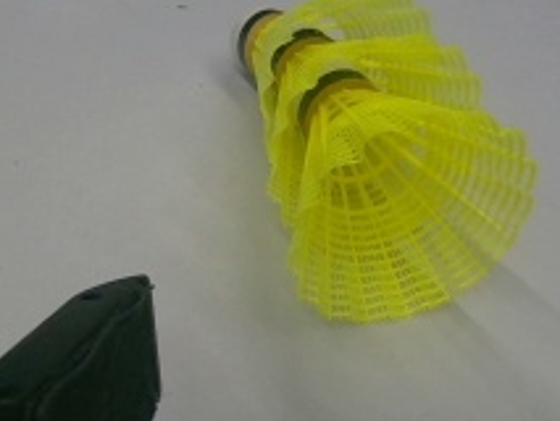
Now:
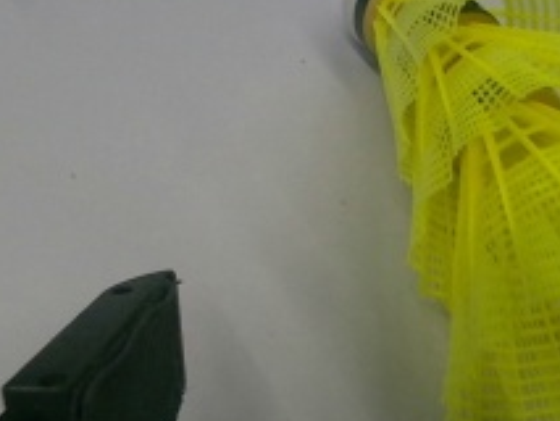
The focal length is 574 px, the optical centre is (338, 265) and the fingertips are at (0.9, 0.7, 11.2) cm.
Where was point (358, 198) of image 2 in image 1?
[243, 176]
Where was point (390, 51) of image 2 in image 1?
[259, 64]
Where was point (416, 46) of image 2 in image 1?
[274, 55]
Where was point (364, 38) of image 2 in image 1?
[246, 65]
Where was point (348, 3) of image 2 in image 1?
[233, 41]
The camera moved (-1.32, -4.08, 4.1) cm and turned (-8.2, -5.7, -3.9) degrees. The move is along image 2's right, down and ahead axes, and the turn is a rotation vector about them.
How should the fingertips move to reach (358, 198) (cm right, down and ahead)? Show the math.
Same point in image 1: (243, 176)
Lens distortion: small
Corrected for the turn = (243, 176) rotated by (8.2, 5.7, 3.9) degrees = (308, 86)
Shift in y = 86 - 198 = -112 px
Pixels from centre = 86 - 265 = -179 px
Depth = (focal length * move down - pixels from centre * move ahead) / shift = (574 * (-4.08) - (-179) * 4.1) / (-112) = (-2341.92 - (-733.9)) / (-112) = -1608.02 / (-112) = 14.4 cm
Right of the camera = (x - centre x) * depth / focal length = (358 - 338) * 14.4 / 574 = 0.5 cm
Down from the camera = (y - centre y) * depth / focal length = (198 - 265) * 14.4 / 574 = -1.7 cm
From the fingertips = (right, down, depth) - fingertips = (0.5, -1.7, 14.4) - (0.9, 0.7, 11.2) = (-0.4, -2.4, 3.2) cm
Between the fingers? no
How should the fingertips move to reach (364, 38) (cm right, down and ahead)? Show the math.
Same point in image 1: (246, 65)
Lens distortion: small
Corrected for the turn = (246, 65) rotated by (8.2, 5.7, 3.9) degrees = (317, -34)
Shift in y = -34 - 38 = -72 px
Pixels from centre = -34 - 265 = -299 px
Depth = (focal length * move down - pixels from centre * move ahead) / shift = (574 * (-4.08) - (-299) * 4.1) / (-72) = (-2341.92 - (-1225.9)) / (-72) = -1116.02 / (-72) = 15.5 cm
Right of the camera = (x - centre x) * depth / focal length = (364 - 338) * 15.5 / 574 = 0.7 cm
Down from the camera = (y - centre y) * depth / focal length = (38 - 265) * 15.5 / 574 = -6.1 cm
From the fingertips = (right, down, depth) - fingertips = (0.7, -6.1, 15.5) - (0.9, 0.7, 11.2) = (-0.2, -6.8, 4.3) cm
Between the fingers? no
